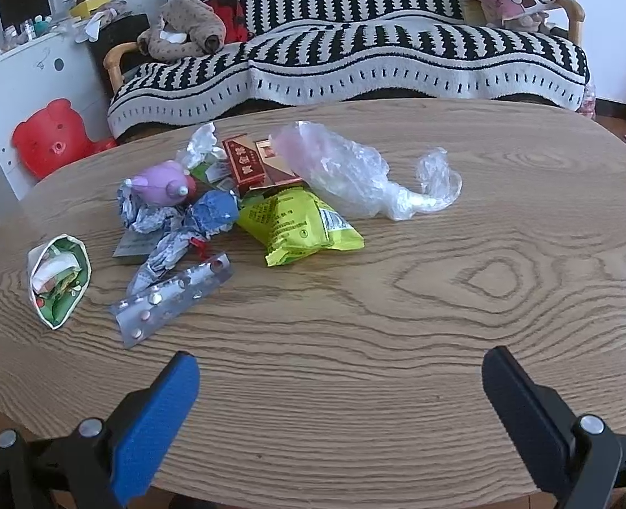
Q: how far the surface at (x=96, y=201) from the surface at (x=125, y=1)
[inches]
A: 63.6 in.
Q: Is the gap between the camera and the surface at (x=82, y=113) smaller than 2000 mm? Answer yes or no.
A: Yes.
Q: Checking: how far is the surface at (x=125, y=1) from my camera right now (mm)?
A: 1239 mm.
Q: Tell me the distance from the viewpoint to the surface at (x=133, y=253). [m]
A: 0.304 m.
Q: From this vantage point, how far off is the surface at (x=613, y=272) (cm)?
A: 20.0 cm.
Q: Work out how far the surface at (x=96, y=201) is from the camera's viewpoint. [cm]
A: 43.9 cm.
